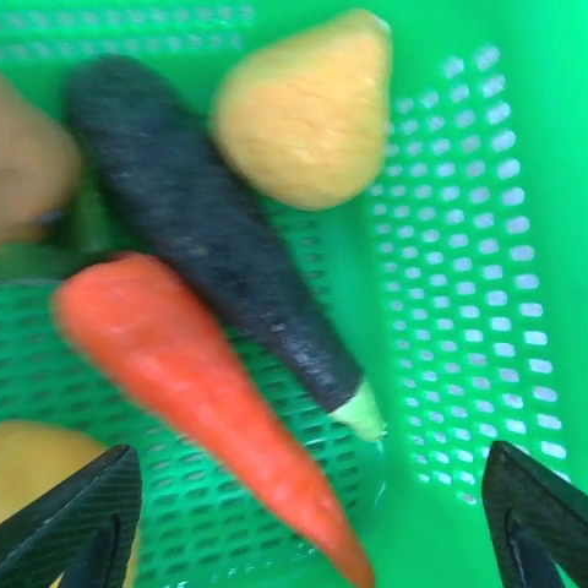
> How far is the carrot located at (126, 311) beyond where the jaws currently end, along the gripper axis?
Still 5.3 centimetres.
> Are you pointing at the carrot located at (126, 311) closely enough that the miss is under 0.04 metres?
No
